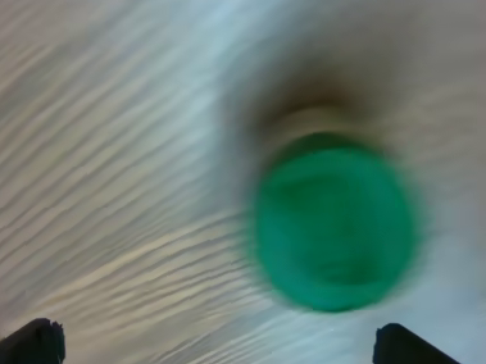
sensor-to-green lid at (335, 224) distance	6.3 in
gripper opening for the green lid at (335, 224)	2.6 in
